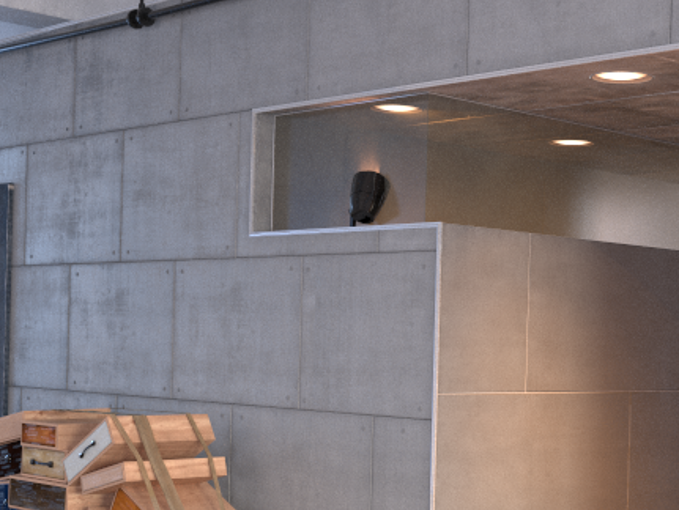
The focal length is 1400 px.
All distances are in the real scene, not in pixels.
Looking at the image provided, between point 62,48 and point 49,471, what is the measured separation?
2.69 meters

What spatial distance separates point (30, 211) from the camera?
27.0 feet

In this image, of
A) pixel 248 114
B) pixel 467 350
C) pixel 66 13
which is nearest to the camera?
pixel 467 350

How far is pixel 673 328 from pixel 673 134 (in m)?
0.96

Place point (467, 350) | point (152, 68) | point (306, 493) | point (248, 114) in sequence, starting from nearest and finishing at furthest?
point (467, 350) < point (306, 493) < point (248, 114) < point (152, 68)

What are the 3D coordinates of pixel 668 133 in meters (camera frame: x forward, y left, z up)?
(6.80, -1.62, 0.60)

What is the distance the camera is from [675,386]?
22.2 ft

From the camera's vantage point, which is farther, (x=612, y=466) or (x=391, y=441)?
(x=612, y=466)

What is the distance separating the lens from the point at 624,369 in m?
6.50

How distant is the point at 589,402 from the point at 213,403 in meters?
1.82

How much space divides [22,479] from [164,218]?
150cm

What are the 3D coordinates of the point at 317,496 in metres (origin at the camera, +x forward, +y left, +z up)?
(6.19, 0.10, -1.07)

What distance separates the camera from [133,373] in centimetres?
736

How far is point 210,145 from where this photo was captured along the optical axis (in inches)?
274

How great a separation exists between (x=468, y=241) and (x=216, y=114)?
1697 millimetres

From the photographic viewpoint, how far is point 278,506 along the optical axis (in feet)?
21.0

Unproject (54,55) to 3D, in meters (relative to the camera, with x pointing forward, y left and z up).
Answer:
(8.13, 1.58, 1.10)

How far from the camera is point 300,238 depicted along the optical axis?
6.39 m

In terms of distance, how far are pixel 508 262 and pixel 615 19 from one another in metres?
1.29

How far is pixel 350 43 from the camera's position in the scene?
244 inches

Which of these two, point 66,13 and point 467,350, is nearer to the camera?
point 467,350

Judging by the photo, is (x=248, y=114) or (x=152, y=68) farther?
(x=152, y=68)

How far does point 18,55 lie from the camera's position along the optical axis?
8.45 m
